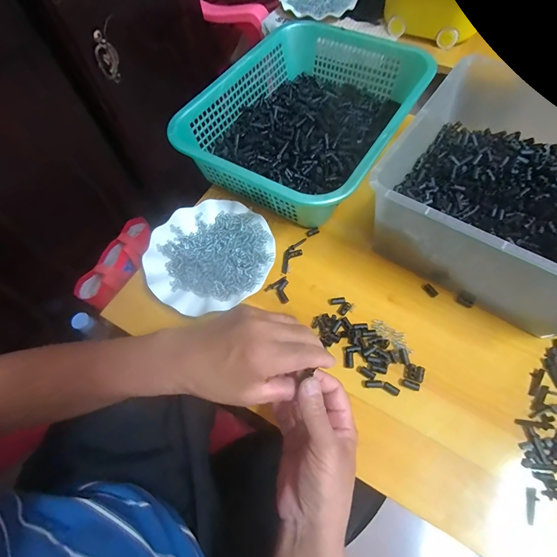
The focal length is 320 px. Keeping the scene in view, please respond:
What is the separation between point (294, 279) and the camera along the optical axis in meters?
0.458

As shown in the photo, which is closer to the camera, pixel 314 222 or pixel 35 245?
pixel 314 222

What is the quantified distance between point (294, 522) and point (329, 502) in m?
0.037

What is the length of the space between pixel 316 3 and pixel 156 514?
3.458 feet

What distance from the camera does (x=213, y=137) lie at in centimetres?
54.9

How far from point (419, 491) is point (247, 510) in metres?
0.213

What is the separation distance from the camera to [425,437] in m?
0.360

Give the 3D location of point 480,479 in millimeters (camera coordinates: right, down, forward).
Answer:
(213, 212, 339)

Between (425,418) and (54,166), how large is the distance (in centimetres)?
84.4

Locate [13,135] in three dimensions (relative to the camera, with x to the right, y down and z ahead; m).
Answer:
(-0.486, -0.261, 0.588)

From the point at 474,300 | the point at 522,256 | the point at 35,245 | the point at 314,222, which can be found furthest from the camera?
the point at 35,245

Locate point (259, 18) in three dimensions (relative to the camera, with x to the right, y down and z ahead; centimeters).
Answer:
(-5.0, -67.9, 83.8)

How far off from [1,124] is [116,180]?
29.3 cm

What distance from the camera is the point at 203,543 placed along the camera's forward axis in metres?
0.384

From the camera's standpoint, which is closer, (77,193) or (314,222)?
(314,222)

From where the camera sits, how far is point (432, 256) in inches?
15.83

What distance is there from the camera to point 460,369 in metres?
0.390

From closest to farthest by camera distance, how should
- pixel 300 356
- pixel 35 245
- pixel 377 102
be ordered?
pixel 300 356 < pixel 377 102 < pixel 35 245

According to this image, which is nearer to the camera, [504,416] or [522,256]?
[522,256]

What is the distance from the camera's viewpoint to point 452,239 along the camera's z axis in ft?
1.256

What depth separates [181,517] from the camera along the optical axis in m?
0.392

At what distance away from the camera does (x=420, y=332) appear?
41.3 cm

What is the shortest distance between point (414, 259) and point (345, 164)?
0.580 feet
